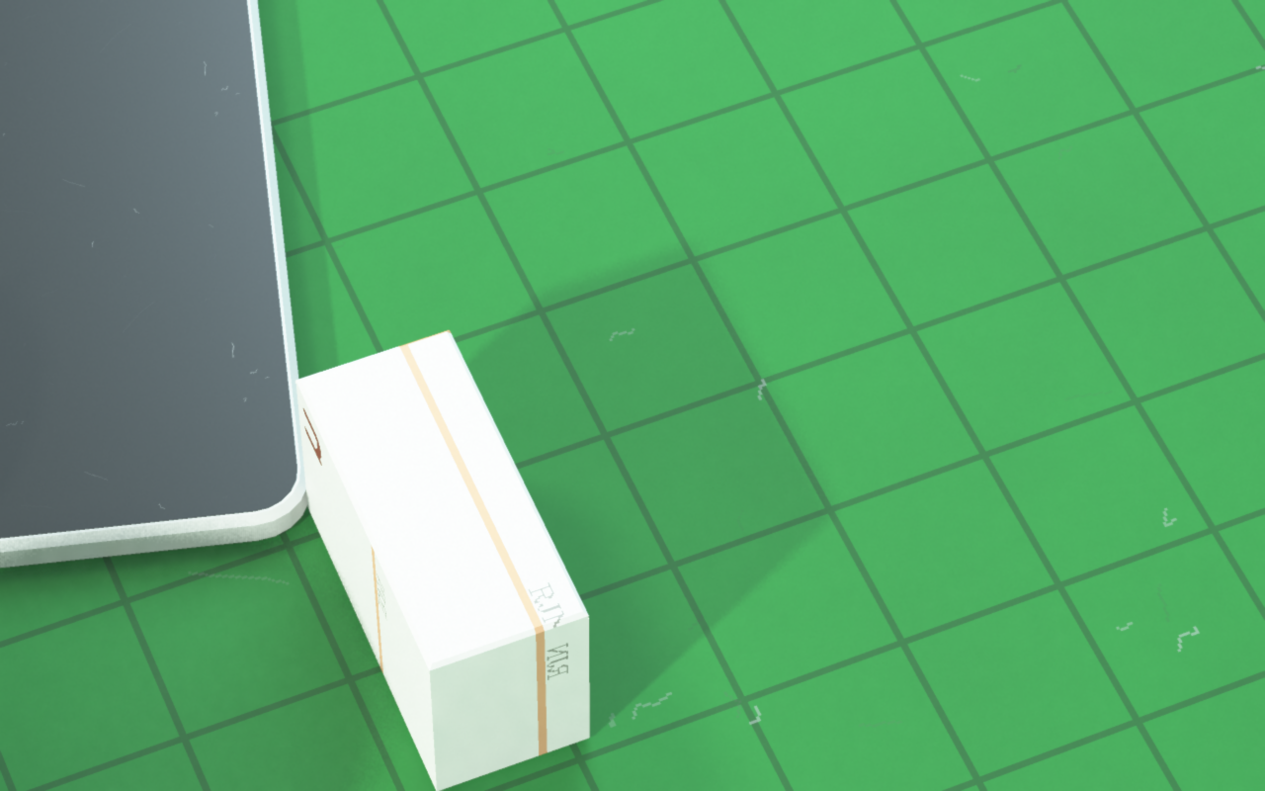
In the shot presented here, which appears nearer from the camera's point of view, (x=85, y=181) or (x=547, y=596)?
(x=547, y=596)

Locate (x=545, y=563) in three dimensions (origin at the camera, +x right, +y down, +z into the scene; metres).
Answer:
(-0.015, 0.029, 0.793)

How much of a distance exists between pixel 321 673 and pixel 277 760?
20mm

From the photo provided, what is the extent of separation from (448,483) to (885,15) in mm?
172

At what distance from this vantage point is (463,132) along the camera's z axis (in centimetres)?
90.3

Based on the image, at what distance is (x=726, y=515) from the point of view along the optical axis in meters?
0.849

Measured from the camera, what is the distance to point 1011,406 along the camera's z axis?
864mm

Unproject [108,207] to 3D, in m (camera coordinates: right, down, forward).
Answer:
(-0.102, -0.036, 0.881)

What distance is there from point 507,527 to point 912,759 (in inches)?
3.40

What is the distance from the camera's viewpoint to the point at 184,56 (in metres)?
0.904

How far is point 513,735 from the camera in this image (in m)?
0.808

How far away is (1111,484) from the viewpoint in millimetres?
854

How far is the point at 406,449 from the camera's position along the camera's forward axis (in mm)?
807

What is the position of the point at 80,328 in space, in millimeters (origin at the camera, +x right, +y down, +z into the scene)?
(-105, -13, 864)

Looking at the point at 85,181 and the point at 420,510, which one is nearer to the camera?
the point at 420,510

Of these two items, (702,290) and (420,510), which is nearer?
(420,510)

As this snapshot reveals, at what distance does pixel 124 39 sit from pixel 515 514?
16.3 cm

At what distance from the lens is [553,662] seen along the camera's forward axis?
79.5 cm

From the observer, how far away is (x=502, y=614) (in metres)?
0.786

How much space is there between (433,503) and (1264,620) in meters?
0.157

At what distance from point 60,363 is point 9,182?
0.150 ft
